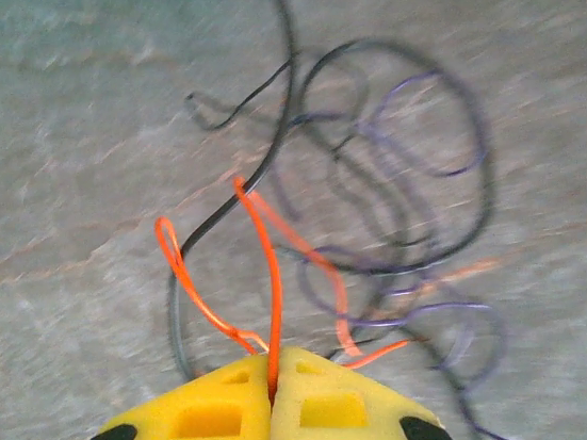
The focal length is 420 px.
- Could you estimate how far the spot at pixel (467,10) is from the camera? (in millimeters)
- 221 millimeters
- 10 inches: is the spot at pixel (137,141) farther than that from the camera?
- no
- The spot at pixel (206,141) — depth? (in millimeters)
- 194 millimeters
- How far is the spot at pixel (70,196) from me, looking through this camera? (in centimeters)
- 18.3 centimeters
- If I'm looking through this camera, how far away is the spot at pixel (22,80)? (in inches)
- 7.2 inches
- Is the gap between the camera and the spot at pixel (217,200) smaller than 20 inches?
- yes
